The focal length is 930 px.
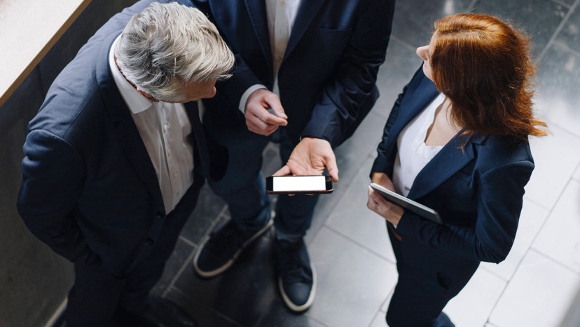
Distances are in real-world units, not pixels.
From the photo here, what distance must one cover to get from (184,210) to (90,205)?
603mm

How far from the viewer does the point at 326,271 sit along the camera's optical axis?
4.13 m

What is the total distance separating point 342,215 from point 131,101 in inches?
76.8

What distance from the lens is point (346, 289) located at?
409 centimetres

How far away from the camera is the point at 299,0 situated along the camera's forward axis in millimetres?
2846

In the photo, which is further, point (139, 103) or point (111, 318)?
point (111, 318)

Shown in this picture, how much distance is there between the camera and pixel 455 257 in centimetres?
299

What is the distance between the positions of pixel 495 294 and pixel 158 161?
6.33 feet

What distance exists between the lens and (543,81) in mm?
4712

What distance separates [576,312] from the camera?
51 cm

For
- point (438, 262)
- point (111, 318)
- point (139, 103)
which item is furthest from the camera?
point (111, 318)

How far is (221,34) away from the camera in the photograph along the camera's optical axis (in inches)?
117

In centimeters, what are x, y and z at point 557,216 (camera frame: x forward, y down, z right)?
(435, 24, 122)

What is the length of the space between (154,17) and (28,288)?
1.63 m

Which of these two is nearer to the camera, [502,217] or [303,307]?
[502,217]

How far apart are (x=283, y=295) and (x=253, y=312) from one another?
0.48 feet

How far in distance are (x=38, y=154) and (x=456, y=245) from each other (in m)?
1.25

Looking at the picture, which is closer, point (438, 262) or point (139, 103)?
point (139, 103)

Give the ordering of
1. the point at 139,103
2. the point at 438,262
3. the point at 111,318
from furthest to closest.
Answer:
the point at 111,318, the point at 438,262, the point at 139,103

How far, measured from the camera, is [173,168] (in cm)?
292

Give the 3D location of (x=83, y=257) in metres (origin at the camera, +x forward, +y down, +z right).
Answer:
(2.94, 0.30, -0.66)

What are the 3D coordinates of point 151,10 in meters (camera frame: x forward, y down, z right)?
(2.41, -0.40, -0.36)

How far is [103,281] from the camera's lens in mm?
3252
